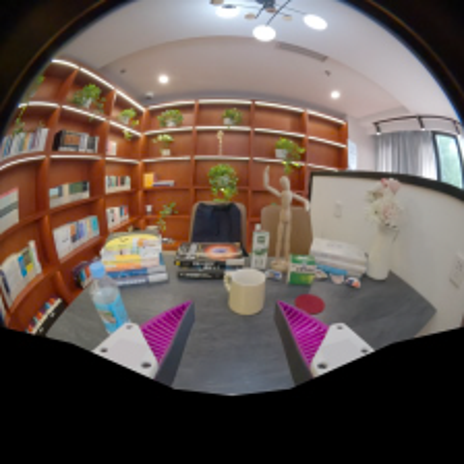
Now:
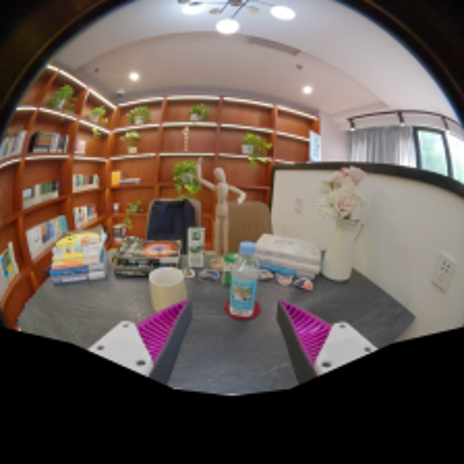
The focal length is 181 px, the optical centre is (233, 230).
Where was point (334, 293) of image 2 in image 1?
[377, 290]
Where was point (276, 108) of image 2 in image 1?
[306, 113]
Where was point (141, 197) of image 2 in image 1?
[176, 200]
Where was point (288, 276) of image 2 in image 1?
[340, 276]
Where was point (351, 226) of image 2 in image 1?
[390, 232]
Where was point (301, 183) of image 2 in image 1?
[340, 189]
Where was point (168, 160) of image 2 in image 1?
[203, 163]
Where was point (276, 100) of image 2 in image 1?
[306, 104]
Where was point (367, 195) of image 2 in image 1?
[401, 204]
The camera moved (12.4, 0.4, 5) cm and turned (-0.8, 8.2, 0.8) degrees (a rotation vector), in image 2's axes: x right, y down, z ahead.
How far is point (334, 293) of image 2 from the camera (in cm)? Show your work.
Same point in image 1: (377, 290)
Lens distortion: too large to triangulate
Depth ~ 46.1 cm
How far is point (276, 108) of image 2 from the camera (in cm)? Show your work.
Same point in image 1: (306, 113)
Lens distortion: too large to triangulate
Depth ~ 215.1 cm
